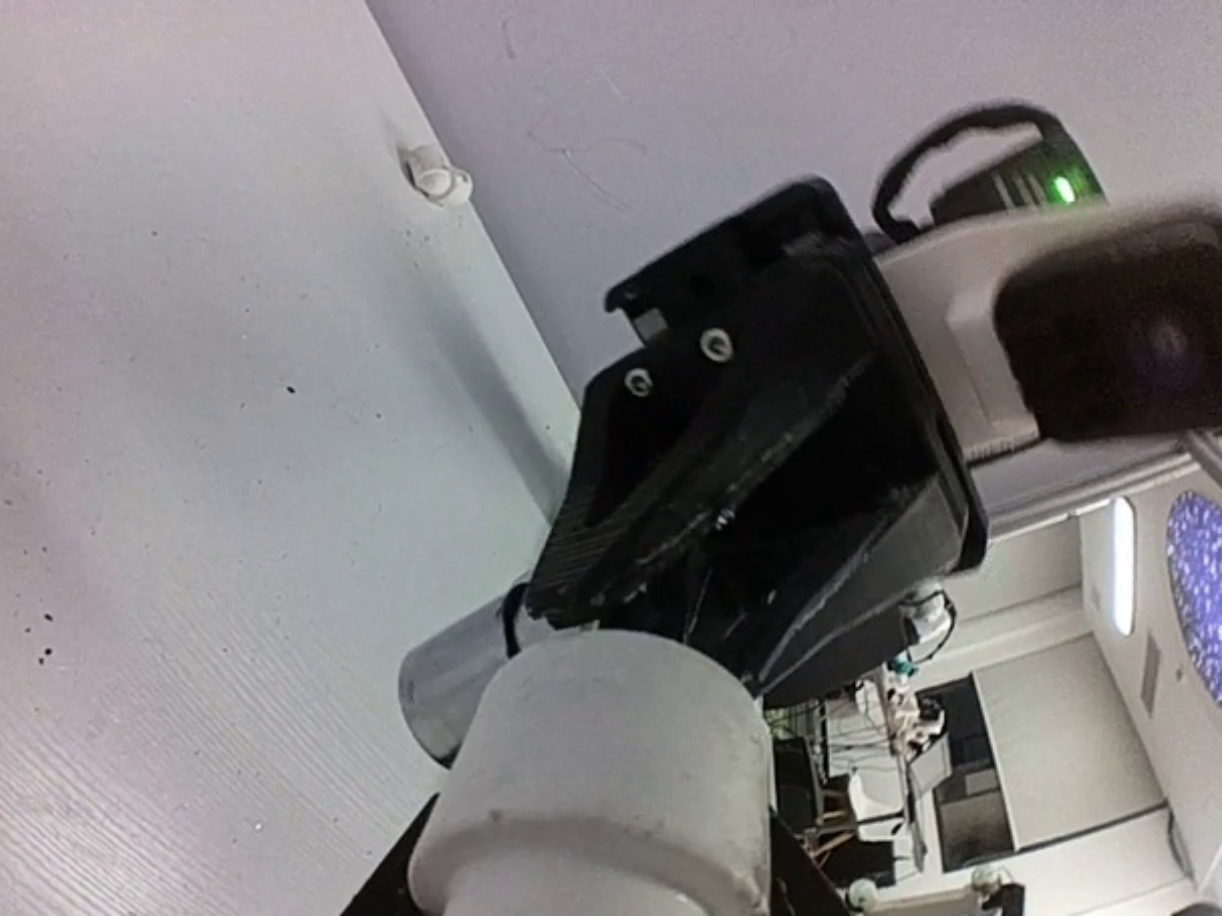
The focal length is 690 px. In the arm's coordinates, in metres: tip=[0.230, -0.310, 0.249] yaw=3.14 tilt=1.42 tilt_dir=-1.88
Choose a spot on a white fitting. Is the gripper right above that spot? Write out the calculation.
White fitting: pixel (596, 834)
Where the gripper would land: (37, 818)
Error right in the image ≈ -0.027 m (measured parallel to the ground, though from here the point appears right of the landing spot)
Error up in the image ≈ -0.011 m
Image right, in the arm's axes = (cos(yaw), sin(yaw)) = (cos(3.14), sin(3.14)) = (-1.000, 0.002)
Image up, in the arm's axes = (-sin(yaw), cos(yaw)) = (-0.002, -1.000)
Move = error right · image right + error up · image up = -0.027 · (-1.000, 0.002) + (-0.011) · (-0.002, -1.000) = (0.027, 0.011) m
Goal = tip + move = (0.230, -0.310) + (0.027, 0.011) = (0.257, -0.299) m
Length of the move = √(0.027² + 0.011²) = 0.029 m
Lined up (within 0.02 m)? 0.029 ≥ 0.02, so no
